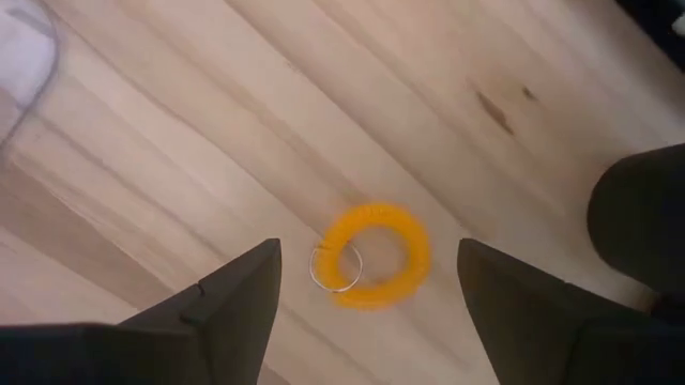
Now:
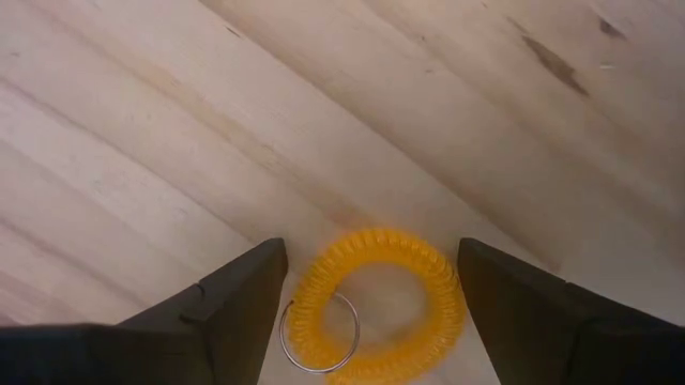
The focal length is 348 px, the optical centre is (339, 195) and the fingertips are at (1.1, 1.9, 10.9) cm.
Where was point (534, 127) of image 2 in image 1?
[478, 150]
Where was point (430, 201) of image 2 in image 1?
[405, 188]
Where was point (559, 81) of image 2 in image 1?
[496, 123]
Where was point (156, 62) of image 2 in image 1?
[241, 85]
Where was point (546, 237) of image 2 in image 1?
[479, 219]
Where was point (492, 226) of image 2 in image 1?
[443, 208]
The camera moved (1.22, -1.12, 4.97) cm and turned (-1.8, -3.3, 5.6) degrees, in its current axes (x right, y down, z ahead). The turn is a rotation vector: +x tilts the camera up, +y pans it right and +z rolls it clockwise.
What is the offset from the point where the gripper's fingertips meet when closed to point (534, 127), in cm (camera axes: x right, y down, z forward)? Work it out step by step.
Match in image 1: (478, 150)
Lens distortion: small
With the camera's turn undone = (478, 150) rotated by (1.8, 3.3, -5.6) degrees = (497, 123)
Parallax in x = 497 - 534 = -37 px
Pixels from centre = 497 - 339 = 158 px
Depth = (focal length * move right - pixels from centre * move ahead) / parallax = (348 * 1.22 - 158 * 4.97) / (-37) = (424.56 - 785.26) / (-37) = -360.7 / (-37) = 9.7 cm
Right of the camera = (x - centre x) * depth / focal length = (534 - 339) * 9.7 / 348 = 5.4 cm
Down from the camera = (y - centre y) * depth / focal length = (127 - 195) * 9.7 / 348 = -1.9 cm
From the fingertips = (right, down, depth) - fingertips = (5.4, -1.9, 9.7) - (1.1, 1.9, 10.9) = (4.3, -3.8, -1.2) cm
Between the fingers? no
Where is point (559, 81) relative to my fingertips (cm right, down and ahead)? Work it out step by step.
Match in image 1: (496, 123)
Lens distortion: small
With the camera's turn undone = (496, 123) rotated by (1.8, 3.3, -5.6) degrees = (513, 93)
Parallax in x = 513 - 559 = -46 px
Pixels from centre = 513 - 339 = 174 px
Depth = (focal length * move right - pixels from centre * move ahead) / parallax = (348 * 1.22 - 174 * 4.97) / (-46) = (424.56 - 864.78) / (-46) = -440.22 / (-46) = 9.6 cm
Right of the camera = (x - centre x) * depth / focal length = (559 - 339) * 9.6 / 348 = 6.1 cm
Down from the camera = (y - centre y) * depth / focal length = (81 - 195) * 9.6 / 348 = -3.1 cm
From the fingertips = (right, down, depth) - fingertips = (6.1, -3.1, 9.6) - (1.1, 1.9, 10.9) = (5.0, -5.0, -1.3) cm
Between the fingers? no
